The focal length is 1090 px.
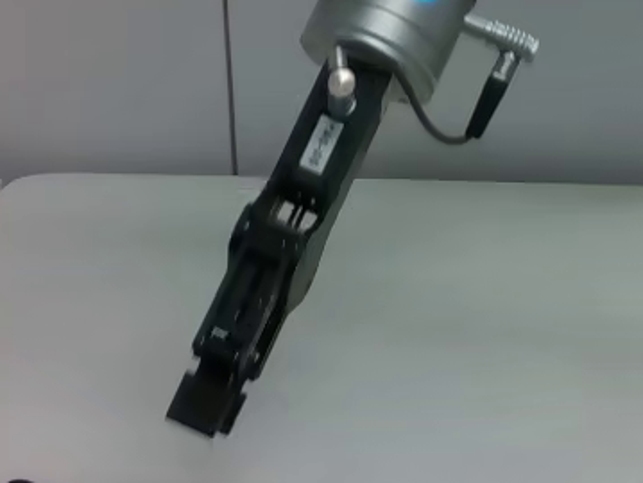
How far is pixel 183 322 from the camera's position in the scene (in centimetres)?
56.3

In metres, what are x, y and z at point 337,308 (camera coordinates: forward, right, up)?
(0.573, 0.008, -0.035)

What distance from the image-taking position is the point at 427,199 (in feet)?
2.355

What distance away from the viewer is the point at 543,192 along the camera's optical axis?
721mm

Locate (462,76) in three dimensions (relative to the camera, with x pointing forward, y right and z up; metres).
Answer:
(0.728, 0.095, 0.111)

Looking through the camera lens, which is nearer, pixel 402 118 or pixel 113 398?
pixel 113 398

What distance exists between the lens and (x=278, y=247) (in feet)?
1.235

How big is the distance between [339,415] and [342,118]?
15.4 cm

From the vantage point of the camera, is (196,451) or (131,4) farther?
(131,4)

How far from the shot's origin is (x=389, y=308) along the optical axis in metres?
0.571

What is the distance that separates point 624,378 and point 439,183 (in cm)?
27.5

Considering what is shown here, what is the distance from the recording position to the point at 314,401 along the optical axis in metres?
0.489

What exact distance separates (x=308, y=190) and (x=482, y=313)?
0.212 metres

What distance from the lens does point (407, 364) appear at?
0.517 metres

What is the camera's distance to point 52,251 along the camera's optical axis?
25.78 inches

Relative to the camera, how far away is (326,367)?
51.6cm

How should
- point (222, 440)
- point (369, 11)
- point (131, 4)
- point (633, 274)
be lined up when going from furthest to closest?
1. point (131, 4)
2. point (633, 274)
3. point (222, 440)
4. point (369, 11)

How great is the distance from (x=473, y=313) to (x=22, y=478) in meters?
0.238

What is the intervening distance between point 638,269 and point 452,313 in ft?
0.391

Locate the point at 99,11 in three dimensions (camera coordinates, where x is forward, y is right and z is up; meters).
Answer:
(0.747, -0.152, 0.158)

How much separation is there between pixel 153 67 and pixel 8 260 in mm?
188

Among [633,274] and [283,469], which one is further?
[633,274]

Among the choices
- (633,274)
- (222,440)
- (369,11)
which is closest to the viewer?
(369,11)
